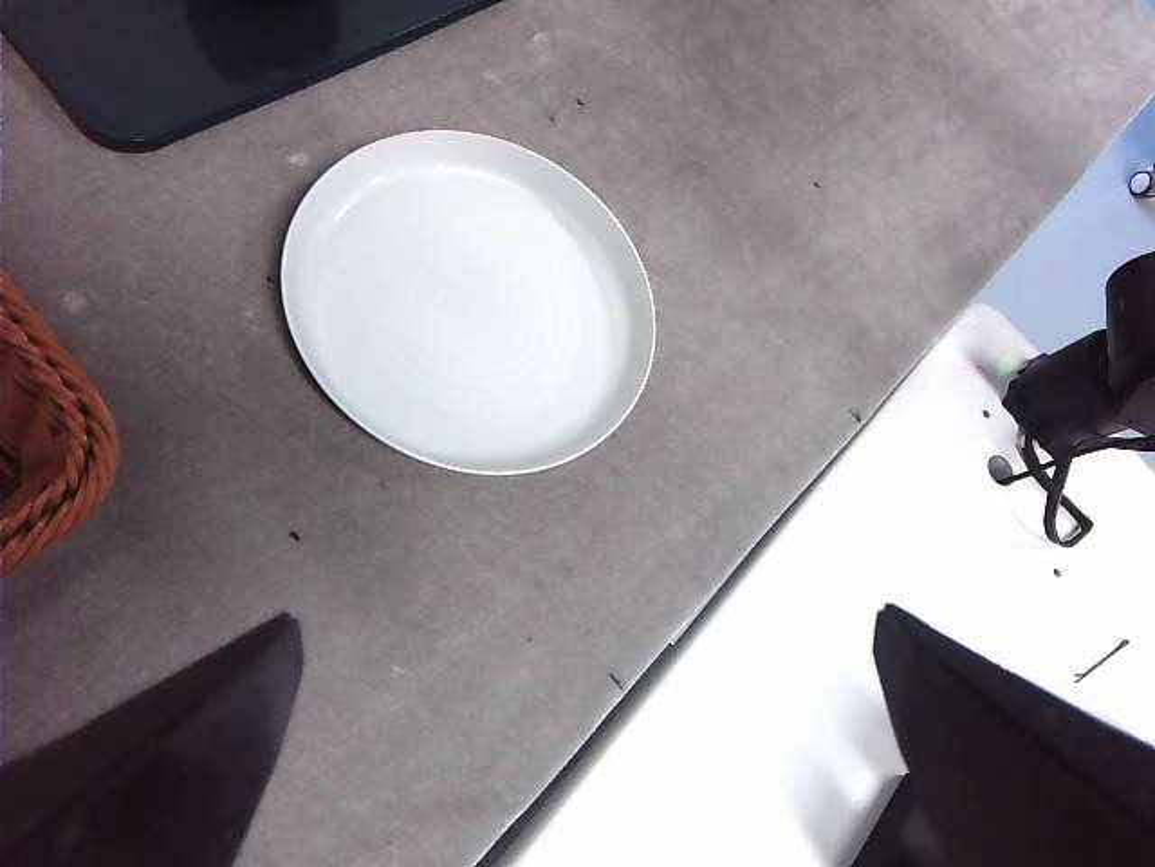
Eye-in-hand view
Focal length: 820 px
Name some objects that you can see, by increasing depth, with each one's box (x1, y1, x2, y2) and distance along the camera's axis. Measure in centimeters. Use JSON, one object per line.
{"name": "brown wicker basket", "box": [0, 271, 119, 574], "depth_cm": 28.1}
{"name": "black tray", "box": [0, 0, 496, 152], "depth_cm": 38.7}
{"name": "white plate", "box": [282, 132, 655, 475], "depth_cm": 41.5}

